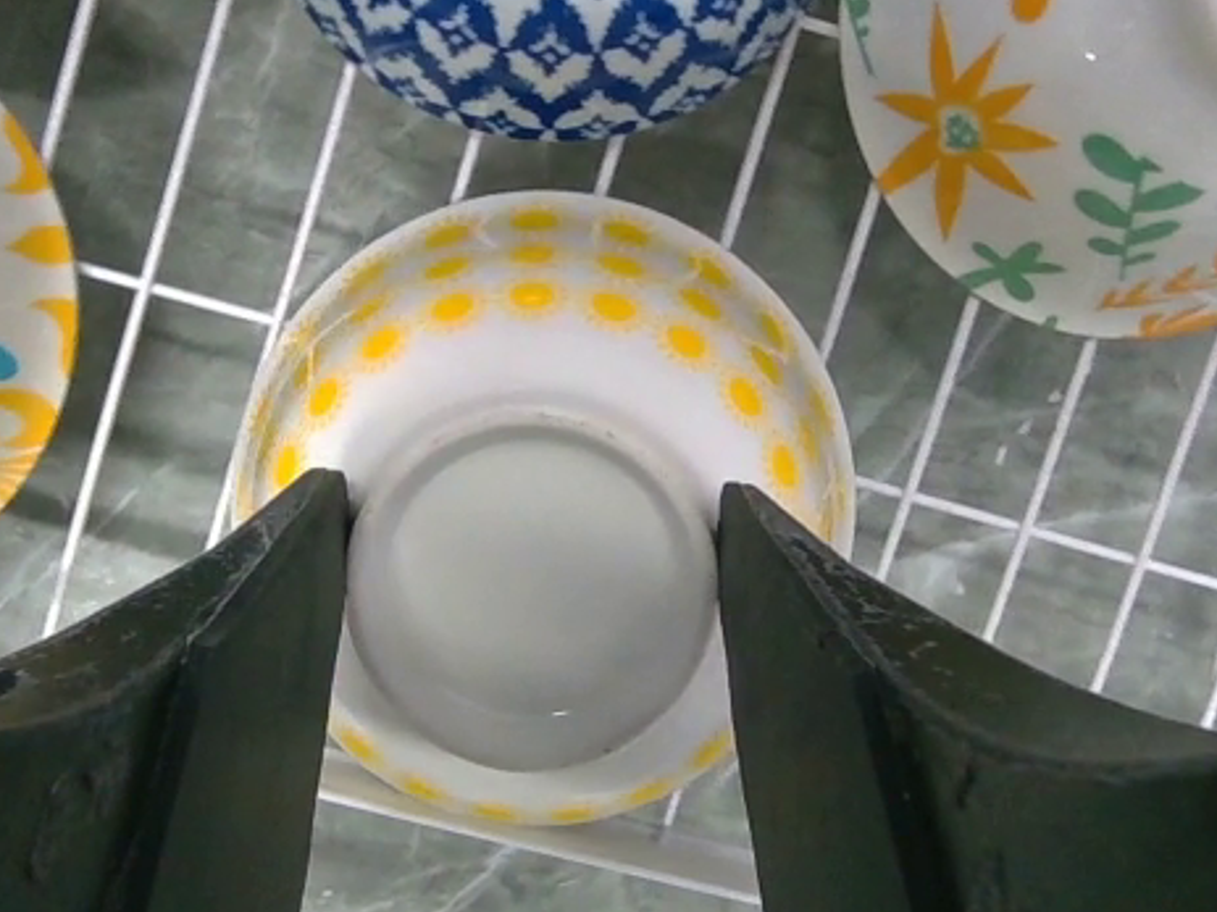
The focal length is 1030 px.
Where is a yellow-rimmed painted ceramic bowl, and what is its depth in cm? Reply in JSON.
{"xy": [537, 379], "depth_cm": 13.7}
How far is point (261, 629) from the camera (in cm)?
10.0
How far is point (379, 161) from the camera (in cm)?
24.2
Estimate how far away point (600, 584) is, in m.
0.13
